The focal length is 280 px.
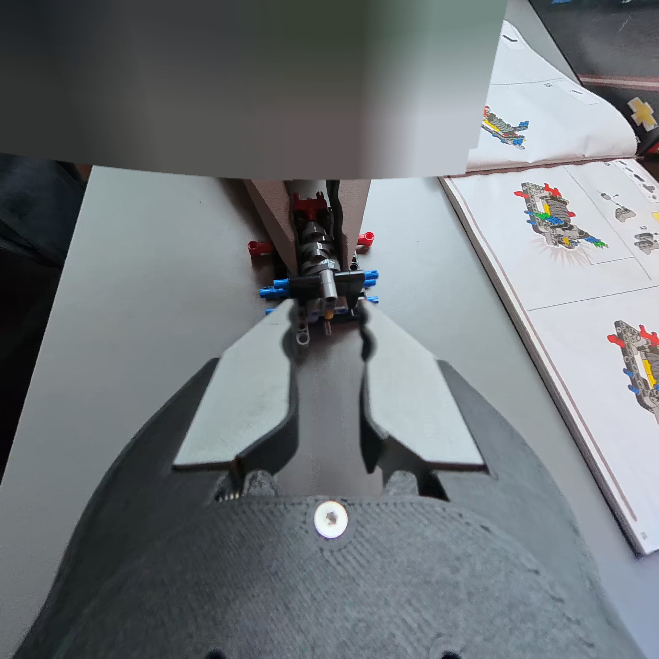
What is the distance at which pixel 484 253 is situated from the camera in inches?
7.96

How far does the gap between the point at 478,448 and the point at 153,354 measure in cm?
16.9

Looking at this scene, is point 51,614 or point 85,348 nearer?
point 51,614

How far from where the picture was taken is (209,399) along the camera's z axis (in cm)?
7.9

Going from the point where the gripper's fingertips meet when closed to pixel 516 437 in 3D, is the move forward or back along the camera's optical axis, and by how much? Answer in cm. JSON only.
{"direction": "back", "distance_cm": 8.4}

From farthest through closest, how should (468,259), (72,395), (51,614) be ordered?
(468,259) > (72,395) > (51,614)

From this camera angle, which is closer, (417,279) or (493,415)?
(493,415)

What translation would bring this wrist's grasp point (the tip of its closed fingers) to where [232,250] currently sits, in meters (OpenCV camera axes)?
(-0.068, -0.041, 0.041)

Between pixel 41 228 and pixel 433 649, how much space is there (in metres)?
0.292

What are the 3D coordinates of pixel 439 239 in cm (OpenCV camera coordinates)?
(8.4, -6.9, 21.1)

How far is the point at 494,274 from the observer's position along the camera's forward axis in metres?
0.196

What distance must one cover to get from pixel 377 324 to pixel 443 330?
87 mm

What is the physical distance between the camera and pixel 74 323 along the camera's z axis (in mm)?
166

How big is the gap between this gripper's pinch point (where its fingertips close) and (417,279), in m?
0.078

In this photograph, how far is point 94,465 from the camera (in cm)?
13.8

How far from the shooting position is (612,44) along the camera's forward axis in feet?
0.916

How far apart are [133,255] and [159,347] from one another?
73mm

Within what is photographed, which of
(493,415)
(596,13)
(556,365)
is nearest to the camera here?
(493,415)

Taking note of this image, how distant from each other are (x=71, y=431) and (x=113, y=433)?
0.069 feet

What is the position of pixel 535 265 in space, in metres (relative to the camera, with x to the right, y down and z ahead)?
(0.150, -0.046, 0.201)

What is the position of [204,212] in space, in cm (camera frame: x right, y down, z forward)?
(-9.3, -8.7, 20.6)

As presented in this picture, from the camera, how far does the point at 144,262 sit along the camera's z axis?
18.6cm

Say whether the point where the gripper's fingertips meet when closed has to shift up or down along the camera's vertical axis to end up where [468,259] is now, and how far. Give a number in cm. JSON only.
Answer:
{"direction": "up", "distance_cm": 3.8}

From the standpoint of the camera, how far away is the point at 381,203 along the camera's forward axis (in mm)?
221

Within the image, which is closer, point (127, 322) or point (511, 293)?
point (127, 322)

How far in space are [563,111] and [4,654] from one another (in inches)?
20.37

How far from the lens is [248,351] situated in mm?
97
